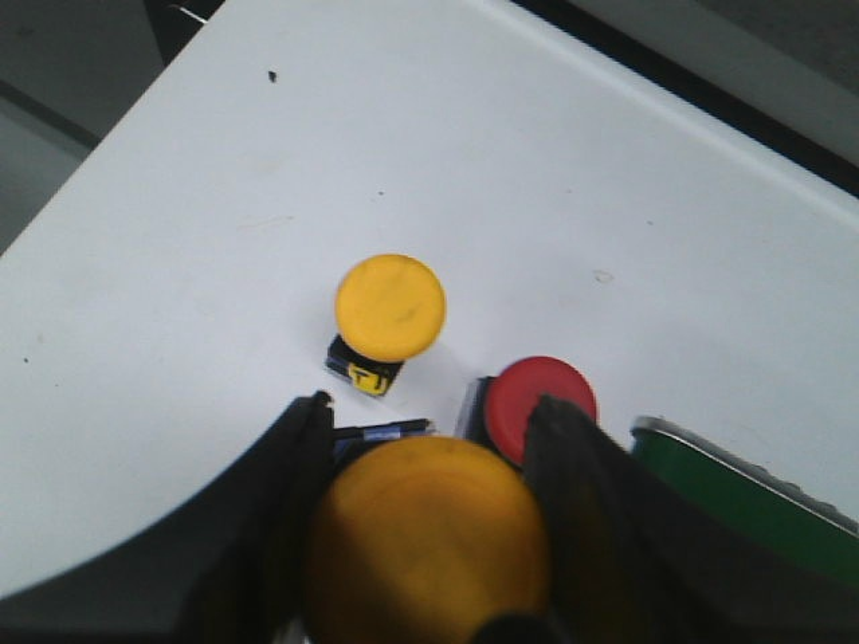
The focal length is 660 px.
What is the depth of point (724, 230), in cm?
33.6
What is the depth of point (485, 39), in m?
0.348
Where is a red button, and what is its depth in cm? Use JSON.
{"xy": [514, 392], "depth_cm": 21.8}
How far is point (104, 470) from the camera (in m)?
0.258
